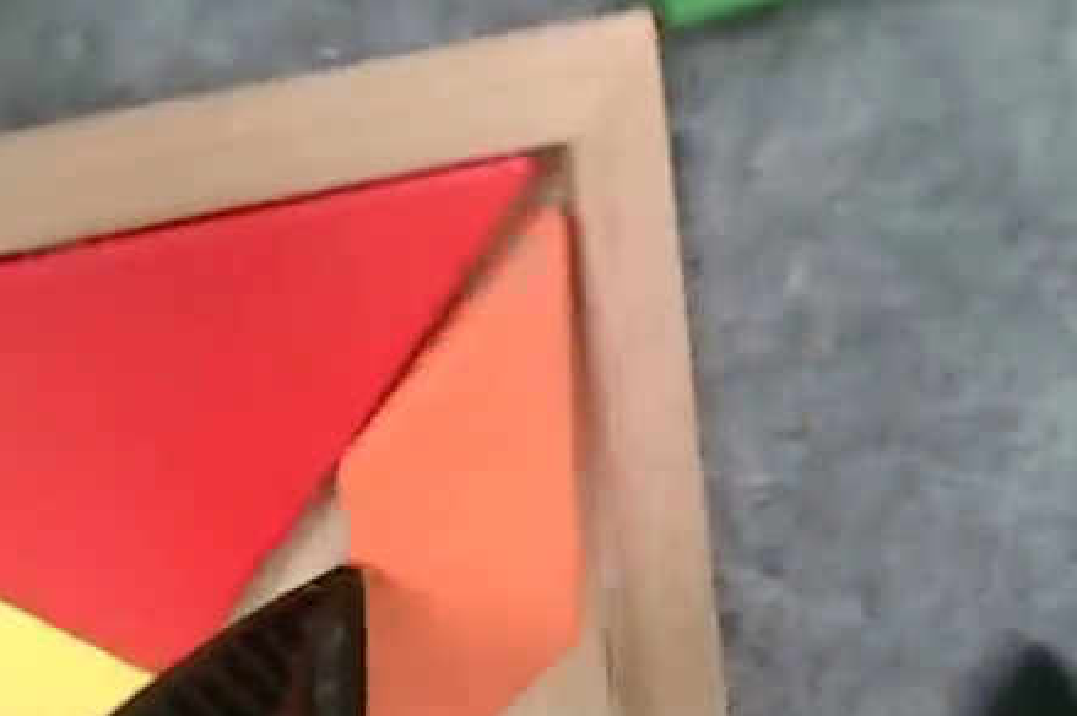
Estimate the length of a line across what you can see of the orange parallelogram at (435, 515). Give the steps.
True span: about 2.8 cm
Edges: (348, 519), (579, 511)
Apparent span = sqrt((579 - 348)^2 + (519 - 511)^2) = 231 px
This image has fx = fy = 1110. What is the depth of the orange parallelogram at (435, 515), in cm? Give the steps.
Depth = focal length * true span / apparent span = 1110 * 2.8 / 231 = 13.5 cm
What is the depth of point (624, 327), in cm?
12.9
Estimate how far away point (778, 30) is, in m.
0.125
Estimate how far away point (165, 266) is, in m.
0.118
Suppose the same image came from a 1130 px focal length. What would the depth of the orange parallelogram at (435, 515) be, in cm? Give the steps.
Depth = focal length * true span / apparent span = 1130 * 2.8 / 231 = 13.7 cm
